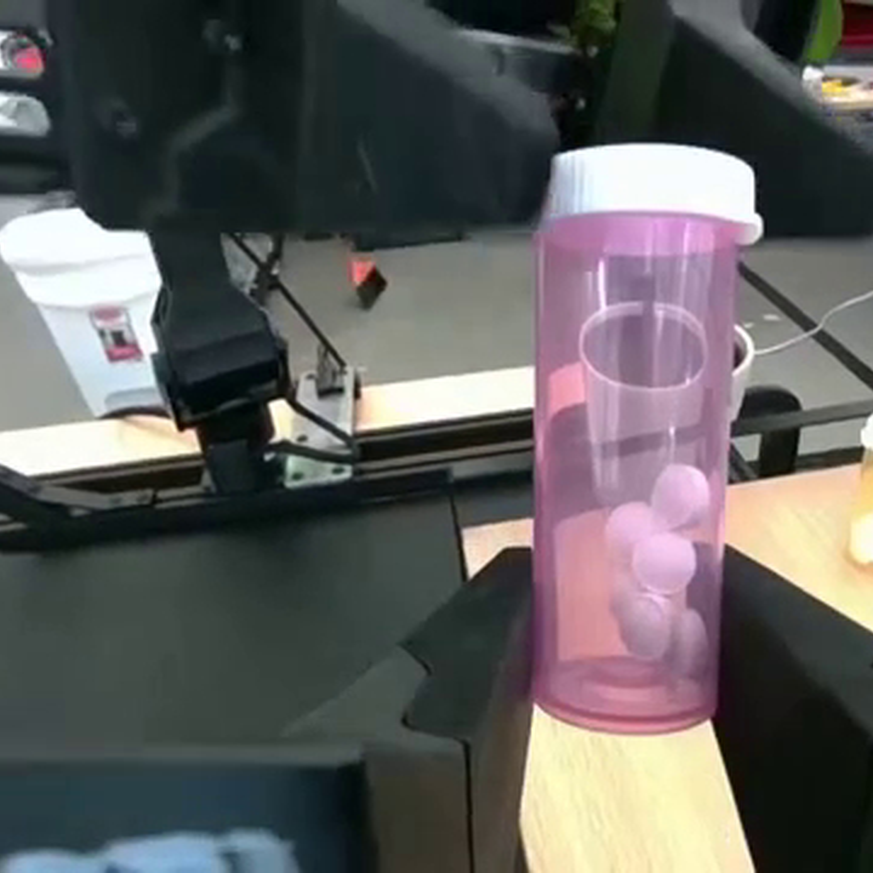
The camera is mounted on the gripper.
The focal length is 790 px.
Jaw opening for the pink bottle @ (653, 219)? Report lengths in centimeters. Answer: 2.2
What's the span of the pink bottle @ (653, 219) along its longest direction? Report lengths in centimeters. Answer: 6.5
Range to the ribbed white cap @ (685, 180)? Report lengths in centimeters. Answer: 8.4
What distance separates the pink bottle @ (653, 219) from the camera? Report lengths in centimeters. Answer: 8.4
